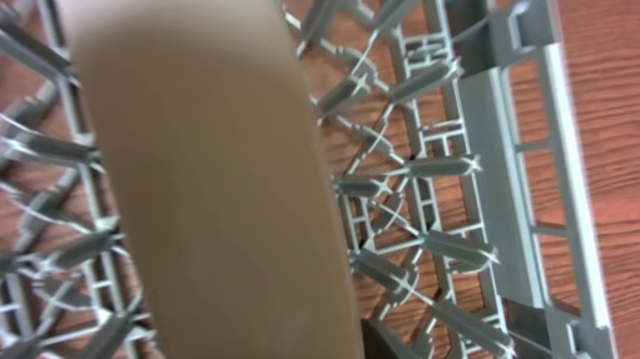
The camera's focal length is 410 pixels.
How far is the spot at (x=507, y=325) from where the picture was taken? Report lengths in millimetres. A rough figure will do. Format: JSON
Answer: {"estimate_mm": 297}
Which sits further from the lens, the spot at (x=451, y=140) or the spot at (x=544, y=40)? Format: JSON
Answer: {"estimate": "spot at (x=451, y=140)"}
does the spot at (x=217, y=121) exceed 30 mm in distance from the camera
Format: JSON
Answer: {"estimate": true}
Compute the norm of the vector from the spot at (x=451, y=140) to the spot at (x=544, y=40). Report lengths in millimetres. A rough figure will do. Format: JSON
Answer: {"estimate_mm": 91}
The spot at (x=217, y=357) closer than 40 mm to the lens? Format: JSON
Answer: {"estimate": false}
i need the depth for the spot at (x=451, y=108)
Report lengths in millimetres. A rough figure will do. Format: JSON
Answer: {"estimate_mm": 293}
